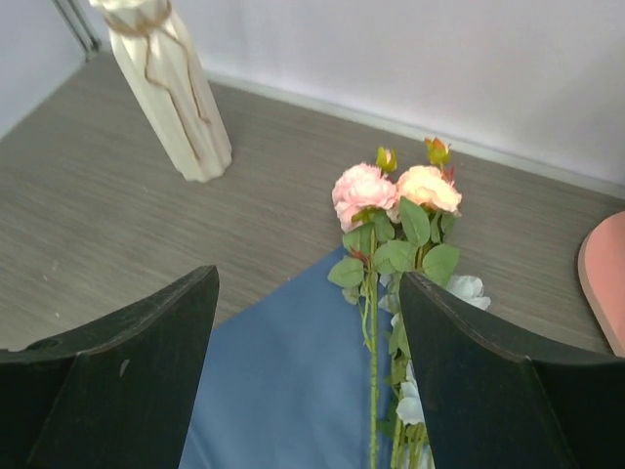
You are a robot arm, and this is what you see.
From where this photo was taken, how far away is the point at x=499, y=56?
17.2 in
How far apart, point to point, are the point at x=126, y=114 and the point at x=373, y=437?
22.5 in
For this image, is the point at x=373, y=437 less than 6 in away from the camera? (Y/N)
N
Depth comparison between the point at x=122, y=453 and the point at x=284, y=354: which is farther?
the point at x=284, y=354
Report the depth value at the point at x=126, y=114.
23.6 in
